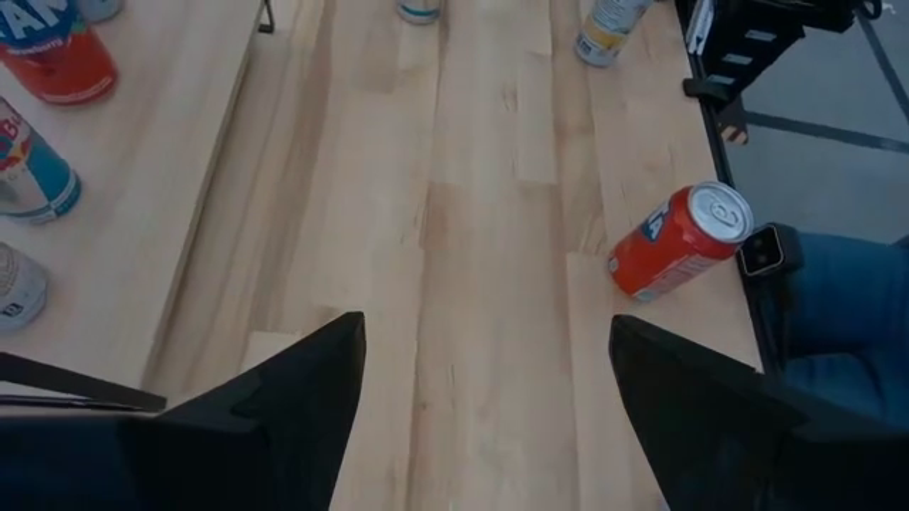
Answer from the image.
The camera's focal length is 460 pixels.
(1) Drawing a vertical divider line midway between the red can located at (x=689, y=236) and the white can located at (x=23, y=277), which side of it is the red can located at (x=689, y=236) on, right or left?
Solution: right
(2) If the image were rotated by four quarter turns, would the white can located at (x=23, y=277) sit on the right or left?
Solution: left
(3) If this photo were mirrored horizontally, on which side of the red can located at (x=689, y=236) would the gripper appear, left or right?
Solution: right
